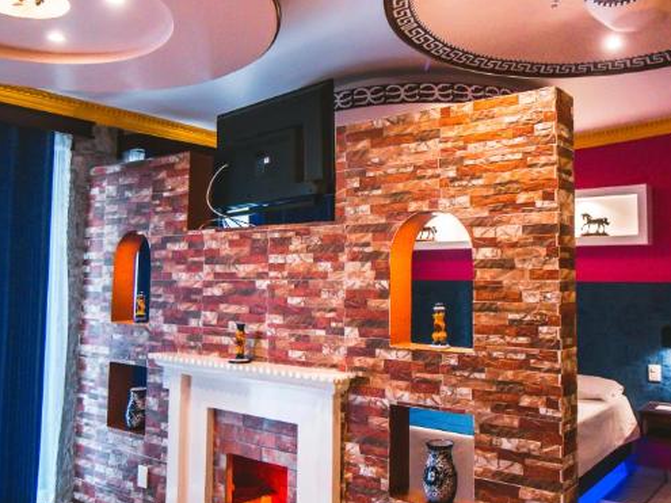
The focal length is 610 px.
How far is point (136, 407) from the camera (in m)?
4.102
